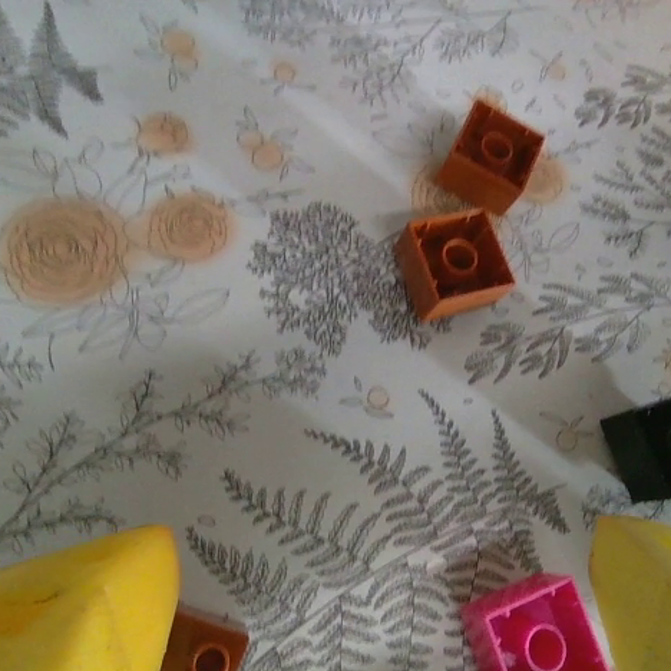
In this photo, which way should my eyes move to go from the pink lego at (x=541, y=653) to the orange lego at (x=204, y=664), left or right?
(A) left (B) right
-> A
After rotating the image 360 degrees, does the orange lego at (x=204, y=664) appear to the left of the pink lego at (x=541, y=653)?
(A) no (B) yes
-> B
